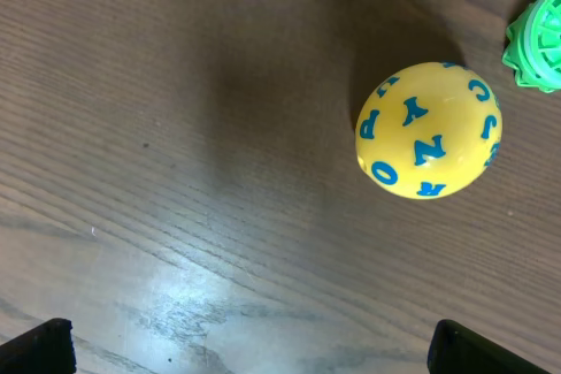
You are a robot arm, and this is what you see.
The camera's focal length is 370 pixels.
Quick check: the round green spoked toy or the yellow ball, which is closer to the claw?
The yellow ball is closer.
